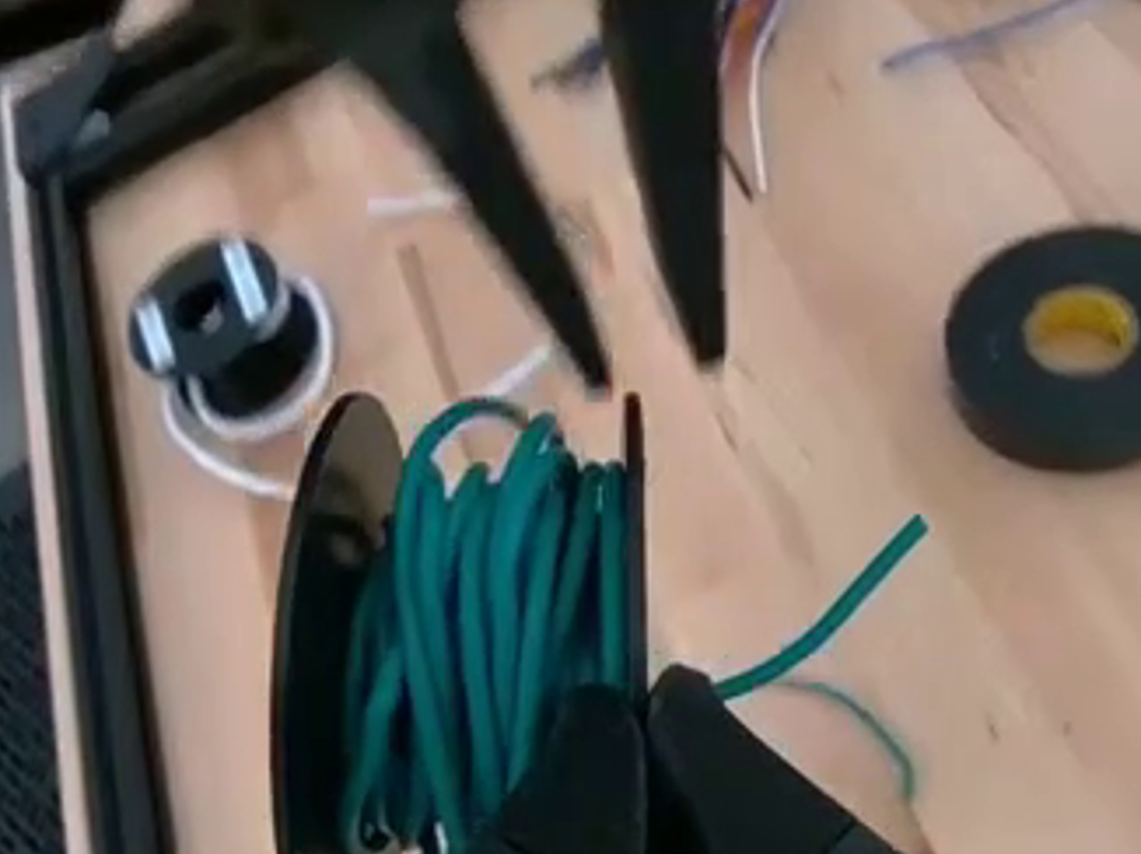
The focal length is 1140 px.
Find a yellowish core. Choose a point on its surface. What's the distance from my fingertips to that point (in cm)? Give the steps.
Where the fingertips would meet: pixel (643, 738), depth: about 11.0 cm
Yellowish core: pixel (1090, 344), depth: about 33.5 cm
Ahead = object depth - fingertip depth = 33.5 - 11.0 = 22.5 cm
Right of the fingertips: about 15.4 cm
Down from the fingertips: about -7.7 cm
Straight-line distance = sqrt(ahead^2 + right^2 + down^2) = sqrt(22.5^2 + 15.4^2 + (-7.7)^2) = 28.3 cm
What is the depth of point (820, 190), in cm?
40.8
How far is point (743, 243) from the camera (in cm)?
41.0
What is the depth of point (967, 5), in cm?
42.0
